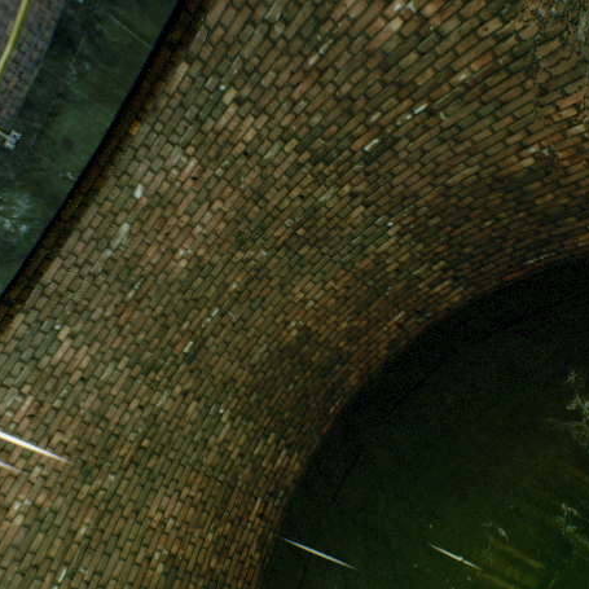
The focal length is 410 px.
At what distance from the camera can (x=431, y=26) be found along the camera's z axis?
2880mm

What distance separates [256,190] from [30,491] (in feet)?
12.9

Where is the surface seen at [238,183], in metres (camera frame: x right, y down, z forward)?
(-0.59, -1.17, 4.19)

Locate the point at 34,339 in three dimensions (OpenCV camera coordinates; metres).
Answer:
(-2.81, 0.48, 4.32)

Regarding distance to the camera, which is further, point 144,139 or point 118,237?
point 118,237

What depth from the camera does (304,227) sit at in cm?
453

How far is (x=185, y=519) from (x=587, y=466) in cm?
646

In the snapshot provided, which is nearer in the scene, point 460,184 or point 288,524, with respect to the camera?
point 460,184

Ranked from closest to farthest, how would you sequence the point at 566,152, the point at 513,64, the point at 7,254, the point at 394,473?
the point at 513,64 → the point at 566,152 → the point at 7,254 → the point at 394,473

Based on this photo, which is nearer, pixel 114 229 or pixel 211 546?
pixel 114 229

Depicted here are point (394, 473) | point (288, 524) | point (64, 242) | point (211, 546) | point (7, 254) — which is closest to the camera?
point (7, 254)

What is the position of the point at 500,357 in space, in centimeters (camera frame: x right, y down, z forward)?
(269, 80, 580)

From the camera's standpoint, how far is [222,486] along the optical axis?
17.8 feet

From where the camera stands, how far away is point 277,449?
574 centimetres

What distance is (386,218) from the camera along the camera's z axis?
175 inches

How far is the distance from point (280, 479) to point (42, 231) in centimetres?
429

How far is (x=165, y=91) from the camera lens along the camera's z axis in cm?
358

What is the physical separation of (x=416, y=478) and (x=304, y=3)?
6.43 m

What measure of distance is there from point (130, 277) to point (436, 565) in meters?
6.57

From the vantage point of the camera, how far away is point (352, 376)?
5776mm

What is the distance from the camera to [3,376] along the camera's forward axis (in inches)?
166

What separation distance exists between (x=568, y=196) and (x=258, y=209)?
9.45ft

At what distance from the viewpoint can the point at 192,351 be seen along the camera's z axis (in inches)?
197
